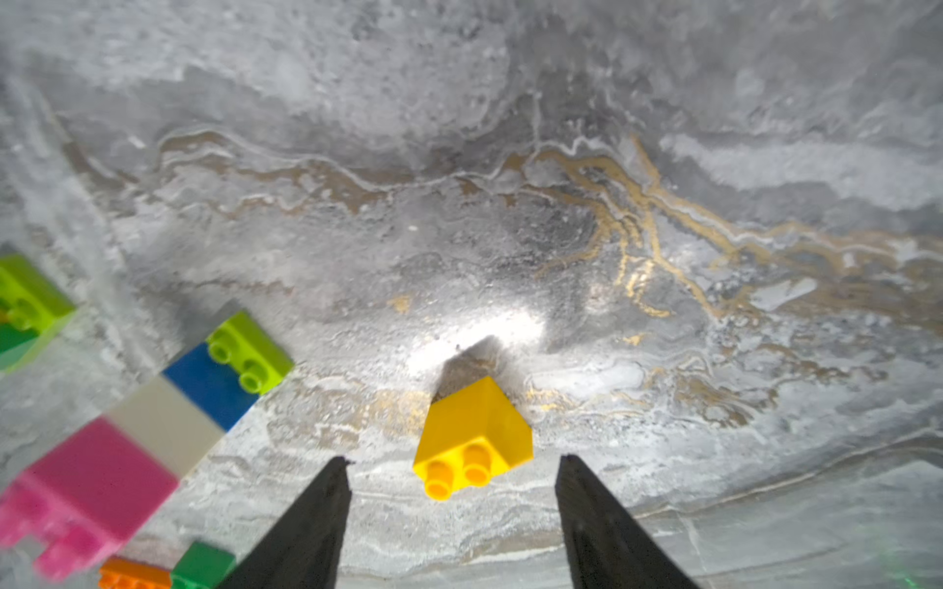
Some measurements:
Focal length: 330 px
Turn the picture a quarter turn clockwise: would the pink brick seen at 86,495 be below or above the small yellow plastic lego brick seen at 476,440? Above.
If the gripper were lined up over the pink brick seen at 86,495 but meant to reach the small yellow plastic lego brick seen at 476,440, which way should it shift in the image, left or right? Right.
